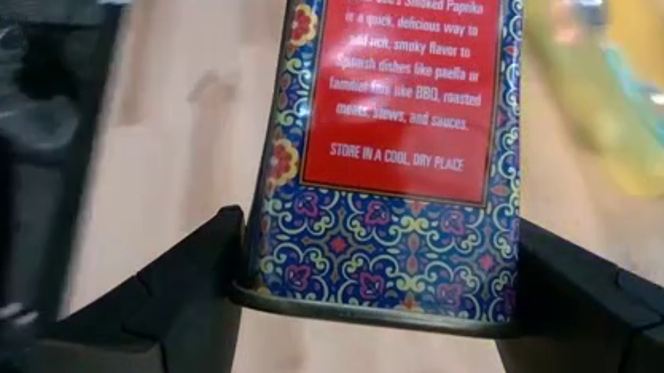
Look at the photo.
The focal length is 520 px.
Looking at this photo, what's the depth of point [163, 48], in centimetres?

About 41 cm

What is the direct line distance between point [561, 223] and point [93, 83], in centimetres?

About 37 cm

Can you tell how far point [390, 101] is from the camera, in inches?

About 3 in

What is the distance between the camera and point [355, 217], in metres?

About 0.08 m

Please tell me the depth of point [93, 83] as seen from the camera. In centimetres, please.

About 39 cm

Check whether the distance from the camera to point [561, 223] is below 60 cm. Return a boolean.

True

